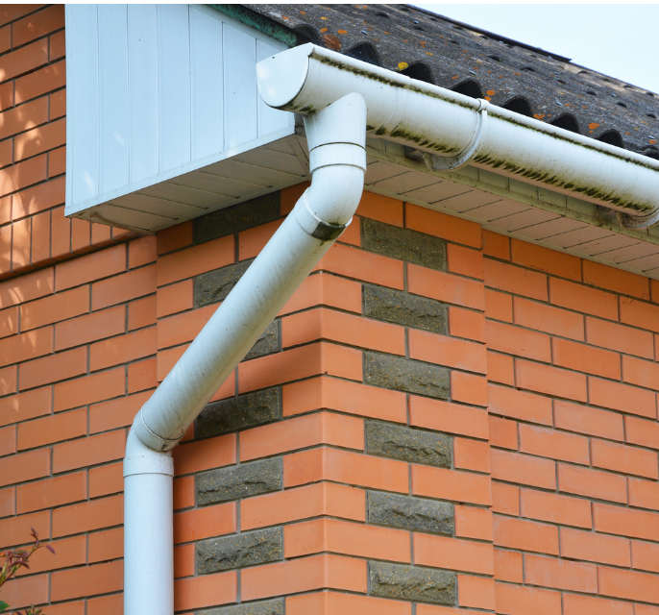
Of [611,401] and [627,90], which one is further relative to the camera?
[627,90]

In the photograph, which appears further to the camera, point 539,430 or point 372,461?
point 539,430

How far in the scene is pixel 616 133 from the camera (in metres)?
6.80

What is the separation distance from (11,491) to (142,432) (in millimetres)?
1568

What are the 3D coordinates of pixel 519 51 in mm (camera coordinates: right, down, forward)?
(1015, -1369, 11156)

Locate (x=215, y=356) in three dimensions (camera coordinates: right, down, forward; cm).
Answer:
(-33, 14, 610)

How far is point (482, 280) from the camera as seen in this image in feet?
23.5

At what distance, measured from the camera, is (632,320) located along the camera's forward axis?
8289 mm

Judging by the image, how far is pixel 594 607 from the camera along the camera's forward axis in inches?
288

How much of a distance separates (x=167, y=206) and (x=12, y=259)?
1657 mm

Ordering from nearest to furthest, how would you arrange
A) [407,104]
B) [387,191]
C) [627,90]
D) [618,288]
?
[407,104] < [387,191] < [618,288] < [627,90]

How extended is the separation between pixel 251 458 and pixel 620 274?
246 centimetres

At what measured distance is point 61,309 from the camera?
803 centimetres

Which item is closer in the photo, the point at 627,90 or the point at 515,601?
the point at 515,601

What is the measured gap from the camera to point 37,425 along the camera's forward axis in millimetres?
7949

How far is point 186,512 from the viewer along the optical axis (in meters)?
6.68

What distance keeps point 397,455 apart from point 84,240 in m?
2.16

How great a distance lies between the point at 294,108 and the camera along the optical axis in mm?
5523

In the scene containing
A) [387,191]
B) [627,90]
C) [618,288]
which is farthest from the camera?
[627,90]

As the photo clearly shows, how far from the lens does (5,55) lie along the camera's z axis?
9148mm

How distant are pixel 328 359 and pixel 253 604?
751 millimetres

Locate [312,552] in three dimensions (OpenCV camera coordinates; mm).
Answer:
(-47, 686, 5852)

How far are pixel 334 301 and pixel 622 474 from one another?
193 cm
